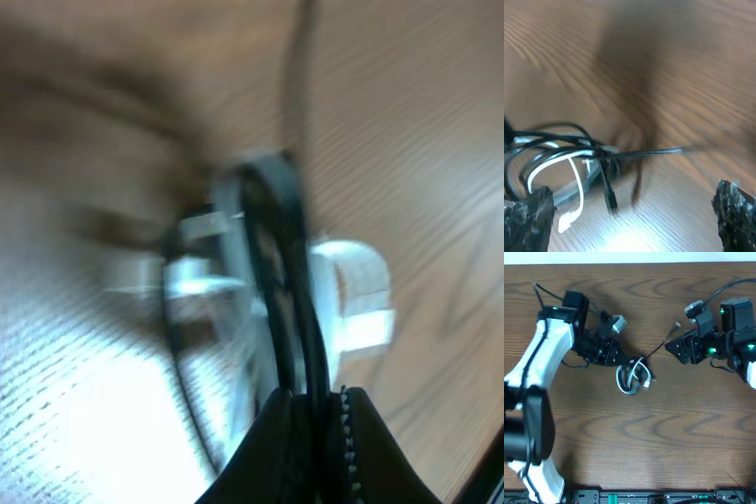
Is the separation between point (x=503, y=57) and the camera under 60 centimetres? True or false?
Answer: True
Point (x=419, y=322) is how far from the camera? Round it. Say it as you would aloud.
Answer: Thirty centimetres
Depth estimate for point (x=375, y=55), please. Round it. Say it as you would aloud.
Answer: Twenty-five centimetres
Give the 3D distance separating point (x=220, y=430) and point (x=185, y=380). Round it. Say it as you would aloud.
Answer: Three centimetres
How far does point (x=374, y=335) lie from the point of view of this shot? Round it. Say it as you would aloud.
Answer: Twenty-eight centimetres
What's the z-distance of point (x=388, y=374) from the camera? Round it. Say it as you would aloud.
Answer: Twenty-nine centimetres
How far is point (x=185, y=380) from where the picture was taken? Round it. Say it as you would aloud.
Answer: Twenty-one centimetres
